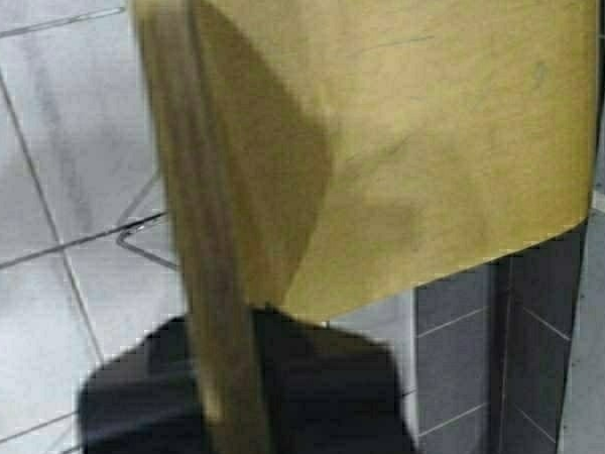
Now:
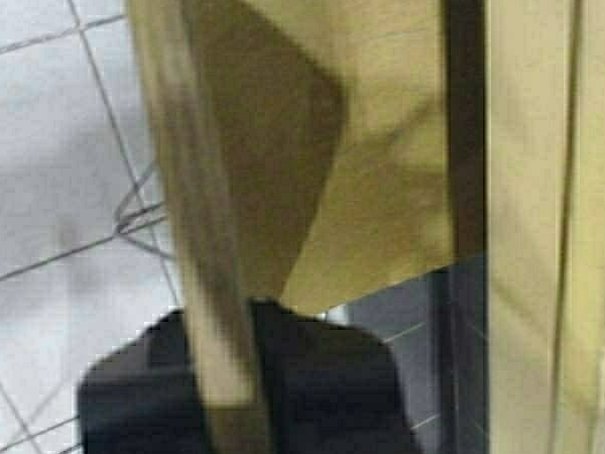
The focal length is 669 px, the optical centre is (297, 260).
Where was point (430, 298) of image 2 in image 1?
[487, 283]
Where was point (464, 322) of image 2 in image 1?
[524, 304]
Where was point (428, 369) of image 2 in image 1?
[480, 356]
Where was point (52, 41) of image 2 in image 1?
out of view
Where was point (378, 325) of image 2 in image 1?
[437, 309]
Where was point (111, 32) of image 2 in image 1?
out of view
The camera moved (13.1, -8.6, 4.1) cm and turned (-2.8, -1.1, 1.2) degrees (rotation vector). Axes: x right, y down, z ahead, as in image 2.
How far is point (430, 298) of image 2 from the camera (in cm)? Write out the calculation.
Match in image 1: (487, 283)
Lens distortion: small
Without the rotation = (487, 283) rotated by (2.8, 1.1, -1.2) degrees = (501, 246)
Parallax in x = 501 − 430 = 71 px
Pixels from centre = 501 − 297 = 204 px
Depth = (focal length × move right − pixels from centre × move ahead) ÷ parallax = (669 × 13.1 − 204 × 4.1) ÷ 71 = (8763.9 − 836.4) ÷ 71 = 7927.5 ÷ 71 = 111.7 cm
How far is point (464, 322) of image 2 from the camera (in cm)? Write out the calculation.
Match in image 1: (524, 304)
Lens distortion: small
Without the rotation = (524, 304) rotated by (2.8, 1.1, -1.2) degrees = (539, 267)
Parallax in x = 539 − 464 = 75 px
Pixels from centre = 539 − 297 = 242 px
Depth = (focal length × move right − pixels from centre × move ahead) ÷ parallax = (669 × 13.1 − 242 × 4.1) ÷ 75 = (8763.9 − 992.2) ÷ 75 = 7771.7 ÷ 75 = 103.6 cm
